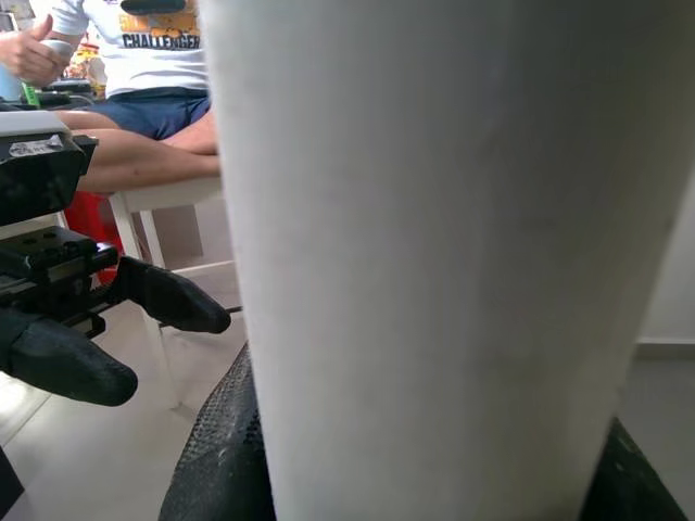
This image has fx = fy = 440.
> Find the distance between the leg at pixel (434, 262) and the camera.
5.6 centimeters.
> Identify whichever of pixel (80, 343) and pixel (449, 187) lies farther from the camera.
Pixel (80, 343).
> 14 centimeters — is pixel (370, 363) closer than that to the camera? Yes or no?
Yes.
